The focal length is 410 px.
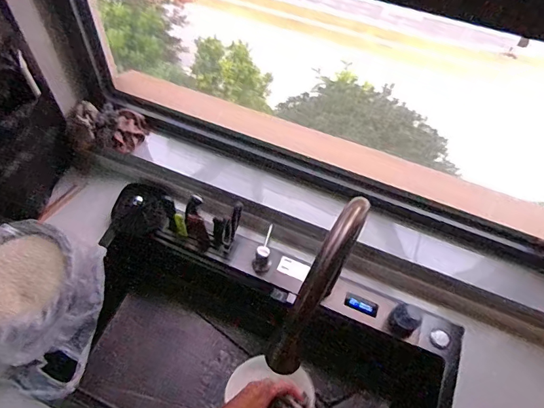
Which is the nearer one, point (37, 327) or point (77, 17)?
point (37, 327)

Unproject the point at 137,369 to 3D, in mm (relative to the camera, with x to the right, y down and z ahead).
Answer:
(-318, 388, 944)

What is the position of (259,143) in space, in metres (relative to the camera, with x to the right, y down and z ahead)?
(-0.041, -0.183, 1.253)

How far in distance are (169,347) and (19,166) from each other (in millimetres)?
532

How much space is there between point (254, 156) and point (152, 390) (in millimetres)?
710

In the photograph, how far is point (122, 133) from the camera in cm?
87.6

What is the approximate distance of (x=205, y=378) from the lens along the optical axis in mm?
971

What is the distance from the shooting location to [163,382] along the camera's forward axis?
3.141 feet

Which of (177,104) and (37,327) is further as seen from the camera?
(177,104)

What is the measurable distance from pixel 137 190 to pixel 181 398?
0.500 meters

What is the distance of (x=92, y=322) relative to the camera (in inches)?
30.49

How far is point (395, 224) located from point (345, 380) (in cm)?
46.7

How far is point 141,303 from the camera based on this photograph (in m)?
0.952

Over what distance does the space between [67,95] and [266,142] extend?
0.572 m

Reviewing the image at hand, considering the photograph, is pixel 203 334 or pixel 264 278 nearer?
pixel 264 278

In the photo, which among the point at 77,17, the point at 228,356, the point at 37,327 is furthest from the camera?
the point at 228,356

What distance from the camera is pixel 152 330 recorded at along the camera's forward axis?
0.962 m

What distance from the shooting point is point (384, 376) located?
0.892 metres

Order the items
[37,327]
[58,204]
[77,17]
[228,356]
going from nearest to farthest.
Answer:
[37,327] < [77,17] < [58,204] < [228,356]

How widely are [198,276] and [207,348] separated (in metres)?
0.177

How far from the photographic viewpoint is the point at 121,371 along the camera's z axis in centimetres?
93.1

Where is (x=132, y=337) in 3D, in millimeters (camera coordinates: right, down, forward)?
(-330, 315, 946)

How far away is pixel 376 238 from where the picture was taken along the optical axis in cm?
125.5
